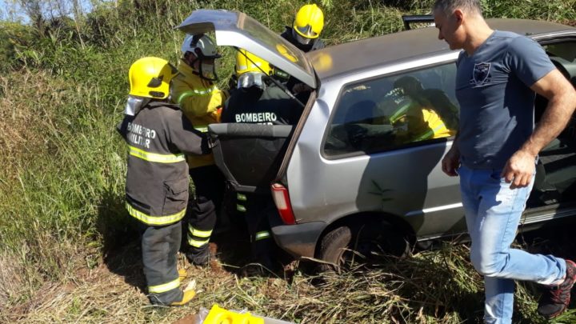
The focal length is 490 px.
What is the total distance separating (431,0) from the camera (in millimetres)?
7164

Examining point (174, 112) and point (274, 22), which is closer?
point (174, 112)

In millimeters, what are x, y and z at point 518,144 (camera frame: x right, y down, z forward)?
(1074, -82, 2264)

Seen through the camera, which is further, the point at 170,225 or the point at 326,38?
the point at 326,38

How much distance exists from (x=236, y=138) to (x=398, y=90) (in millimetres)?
1048

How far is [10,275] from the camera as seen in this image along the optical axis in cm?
388

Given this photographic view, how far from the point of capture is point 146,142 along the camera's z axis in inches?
128

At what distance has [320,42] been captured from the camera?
5.64m

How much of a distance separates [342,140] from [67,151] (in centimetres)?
324

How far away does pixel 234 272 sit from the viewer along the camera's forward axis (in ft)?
12.5

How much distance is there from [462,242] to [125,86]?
4.54 m

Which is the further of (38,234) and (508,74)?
(38,234)

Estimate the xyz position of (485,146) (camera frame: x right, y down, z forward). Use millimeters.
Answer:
(935, -72, 2307)

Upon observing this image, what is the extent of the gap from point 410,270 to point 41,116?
4.60 meters

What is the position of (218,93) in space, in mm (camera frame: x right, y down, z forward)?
(-543, -540, 3820)

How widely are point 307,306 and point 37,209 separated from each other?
109 inches

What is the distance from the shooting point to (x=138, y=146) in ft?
10.8

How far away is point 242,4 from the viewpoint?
8516 mm

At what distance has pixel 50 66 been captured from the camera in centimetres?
653

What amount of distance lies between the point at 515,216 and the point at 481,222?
0.16 metres

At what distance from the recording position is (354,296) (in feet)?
9.91

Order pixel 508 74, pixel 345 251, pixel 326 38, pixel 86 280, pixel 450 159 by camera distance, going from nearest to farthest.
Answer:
pixel 508 74 → pixel 450 159 → pixel 345 251 → pixel 86 280 → pixel 326 38

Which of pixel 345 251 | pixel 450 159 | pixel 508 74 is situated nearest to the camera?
pixel 508 74
